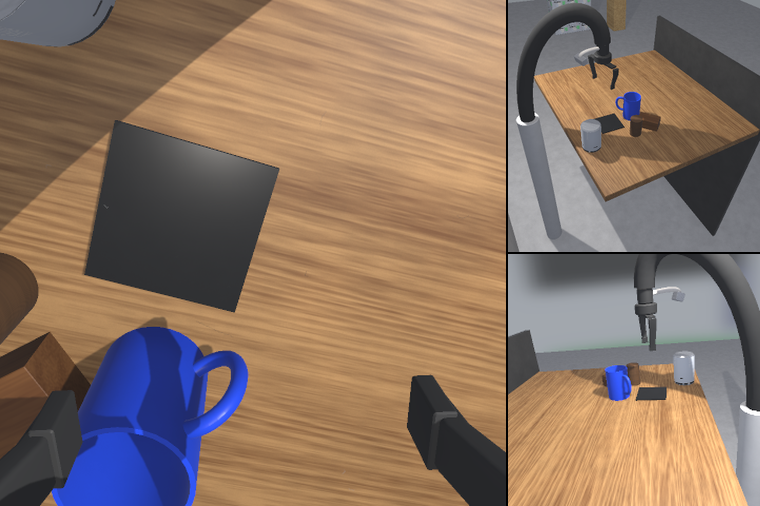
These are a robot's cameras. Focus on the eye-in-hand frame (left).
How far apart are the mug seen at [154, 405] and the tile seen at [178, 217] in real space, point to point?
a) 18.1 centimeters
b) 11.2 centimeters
b)
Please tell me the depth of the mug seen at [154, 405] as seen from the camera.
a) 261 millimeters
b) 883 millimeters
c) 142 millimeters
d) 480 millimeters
a)
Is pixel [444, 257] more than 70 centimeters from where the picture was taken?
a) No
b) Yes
a)
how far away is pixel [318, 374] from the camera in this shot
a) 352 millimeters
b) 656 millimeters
a)
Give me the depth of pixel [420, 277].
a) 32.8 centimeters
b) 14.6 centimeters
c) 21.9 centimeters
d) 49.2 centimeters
a)
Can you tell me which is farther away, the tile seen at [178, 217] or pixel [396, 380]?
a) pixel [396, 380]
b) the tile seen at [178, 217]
a)
